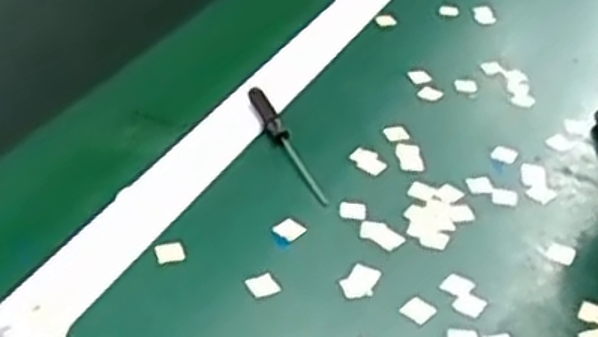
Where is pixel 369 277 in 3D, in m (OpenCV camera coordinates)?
(0.042, 0.065, 0.576)

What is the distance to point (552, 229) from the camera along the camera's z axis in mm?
636

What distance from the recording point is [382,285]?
572 mm

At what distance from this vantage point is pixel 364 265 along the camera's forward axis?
583 mm

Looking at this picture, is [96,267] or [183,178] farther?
[183,178]

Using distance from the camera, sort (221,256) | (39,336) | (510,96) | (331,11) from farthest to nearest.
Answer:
(331,11) → (510,96) → (221,256) → (39,336)

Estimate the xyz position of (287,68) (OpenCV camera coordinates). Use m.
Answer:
(-0.009, -0.079, 0.772)

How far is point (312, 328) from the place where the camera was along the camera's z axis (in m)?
0.545

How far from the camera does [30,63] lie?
2.133m

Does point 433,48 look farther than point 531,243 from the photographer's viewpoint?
Yes

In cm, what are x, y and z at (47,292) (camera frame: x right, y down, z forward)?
(-14.2, 7.0, 54.9)

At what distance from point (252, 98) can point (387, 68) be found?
0.427 ft

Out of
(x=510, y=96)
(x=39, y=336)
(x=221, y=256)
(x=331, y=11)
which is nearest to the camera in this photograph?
(x=39, y=336)

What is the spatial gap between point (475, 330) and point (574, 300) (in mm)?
69

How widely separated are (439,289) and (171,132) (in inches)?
9.30

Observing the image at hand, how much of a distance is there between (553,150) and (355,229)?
0.188 meters

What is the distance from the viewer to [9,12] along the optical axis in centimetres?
205.2

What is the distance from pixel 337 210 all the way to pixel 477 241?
9.1 centimetres

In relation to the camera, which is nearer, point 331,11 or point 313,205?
point 313,205

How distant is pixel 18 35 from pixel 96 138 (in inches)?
58.98

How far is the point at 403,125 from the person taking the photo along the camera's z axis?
717 millimetres

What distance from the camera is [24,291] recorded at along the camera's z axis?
1.811ft

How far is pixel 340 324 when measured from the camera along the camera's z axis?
546 millimetres
